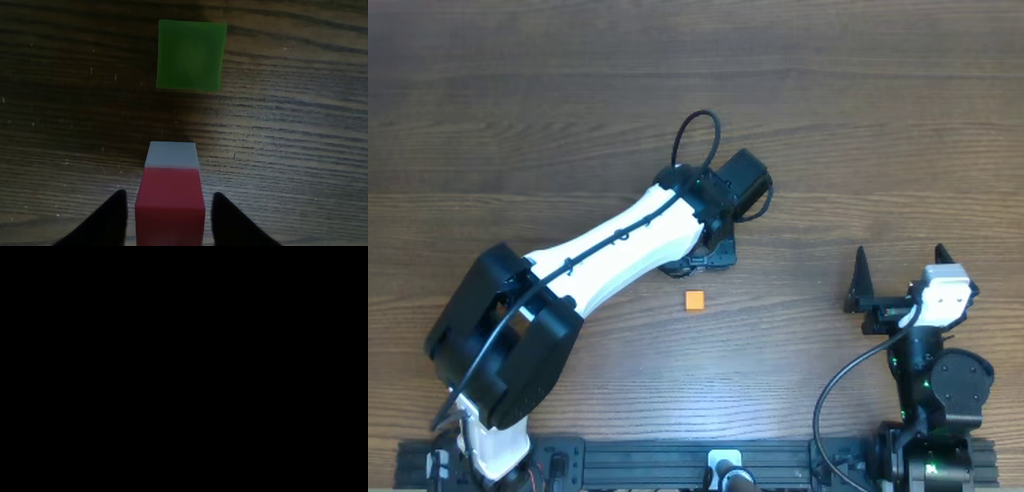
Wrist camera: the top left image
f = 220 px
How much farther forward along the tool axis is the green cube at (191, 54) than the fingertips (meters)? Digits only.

0.021

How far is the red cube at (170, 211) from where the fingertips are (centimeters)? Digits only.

1.8

